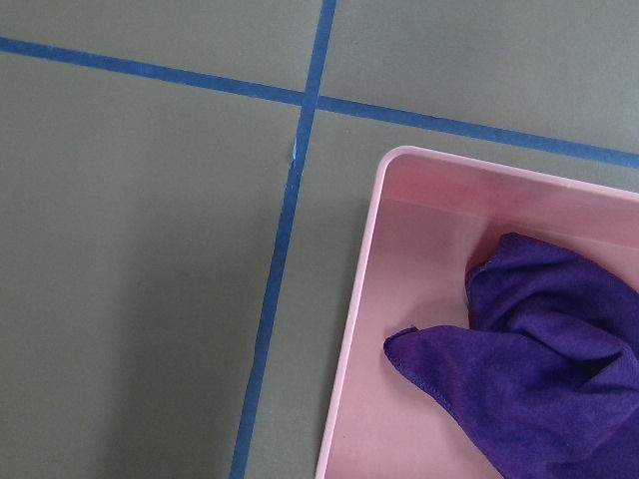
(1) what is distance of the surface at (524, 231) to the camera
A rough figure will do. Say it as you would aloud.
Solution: three hundred twenty-nine millimetres
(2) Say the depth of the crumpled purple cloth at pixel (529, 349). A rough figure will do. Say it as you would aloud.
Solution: two hundred ninety millimetres
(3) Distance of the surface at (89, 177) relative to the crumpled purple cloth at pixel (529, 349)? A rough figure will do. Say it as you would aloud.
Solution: three hundred twenty-one millimetres
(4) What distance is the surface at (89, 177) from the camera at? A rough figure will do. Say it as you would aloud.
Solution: three hundred thirty-two millimetres
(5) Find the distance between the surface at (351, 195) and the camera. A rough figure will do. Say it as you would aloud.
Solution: three hundred thirty-two millimetres
